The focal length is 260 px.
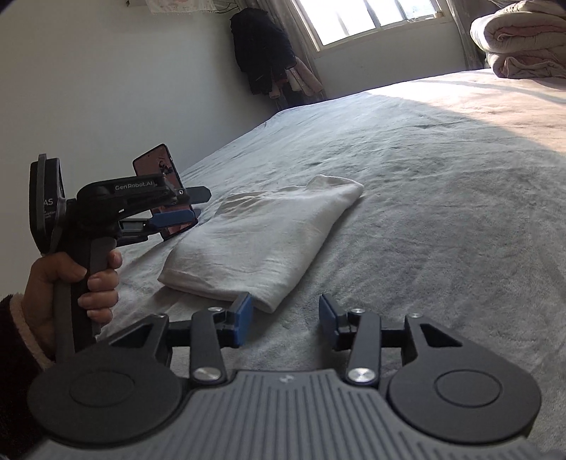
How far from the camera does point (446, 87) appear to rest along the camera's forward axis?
0.72 m

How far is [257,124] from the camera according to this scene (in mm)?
2499

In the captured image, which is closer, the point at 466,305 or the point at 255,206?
the point at 466,305

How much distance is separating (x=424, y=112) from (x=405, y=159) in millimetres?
293

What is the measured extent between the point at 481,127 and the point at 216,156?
1.11 m

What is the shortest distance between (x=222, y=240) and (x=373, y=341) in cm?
20.8

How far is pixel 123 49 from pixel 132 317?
2.08 m

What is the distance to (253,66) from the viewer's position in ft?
7.30

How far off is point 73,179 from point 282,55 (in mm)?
2093

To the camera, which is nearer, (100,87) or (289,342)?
(289,342)

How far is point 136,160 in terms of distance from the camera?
16.89 inches

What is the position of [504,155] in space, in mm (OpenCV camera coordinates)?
(255, -92, 216)

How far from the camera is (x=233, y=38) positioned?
2.19 meters

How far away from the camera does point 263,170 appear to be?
1.818 feet

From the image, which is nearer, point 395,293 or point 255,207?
point 395,293

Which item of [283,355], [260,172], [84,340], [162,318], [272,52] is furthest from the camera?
[272,52]

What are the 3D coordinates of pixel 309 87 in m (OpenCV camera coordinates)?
(0.260, -1.508, 2.391)

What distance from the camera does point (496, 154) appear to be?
226 mm

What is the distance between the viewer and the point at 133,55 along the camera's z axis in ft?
4.56

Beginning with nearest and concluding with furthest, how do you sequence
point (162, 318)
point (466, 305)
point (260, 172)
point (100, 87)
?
1. point (162, 318)
2. point (466, 305)
3. point (260, 172)
4. point (100, 87)

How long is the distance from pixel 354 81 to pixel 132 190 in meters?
2.69

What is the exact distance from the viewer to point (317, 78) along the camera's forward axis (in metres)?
2.42

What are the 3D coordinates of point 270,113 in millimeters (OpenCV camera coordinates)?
(-149, -1310, 2637)
